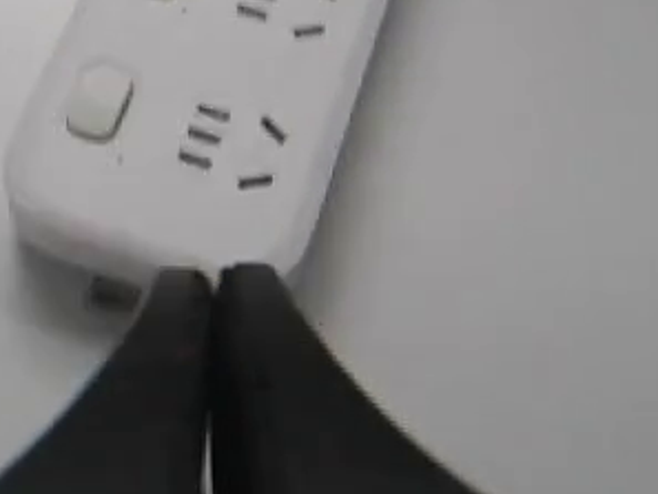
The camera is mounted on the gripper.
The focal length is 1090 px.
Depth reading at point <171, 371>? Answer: The camera is 9.3 cm from point <171, 371>.
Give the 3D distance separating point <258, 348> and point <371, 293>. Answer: roughly 16.2 cm
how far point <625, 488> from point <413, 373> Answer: About 5.0 cm, straight-line.
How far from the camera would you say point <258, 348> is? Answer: That's 9.8 cm.
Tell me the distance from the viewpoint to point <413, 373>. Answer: Roughly 25.5 cm from the viewpoint.
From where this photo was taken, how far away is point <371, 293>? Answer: Somewhere near 25.9 cm.
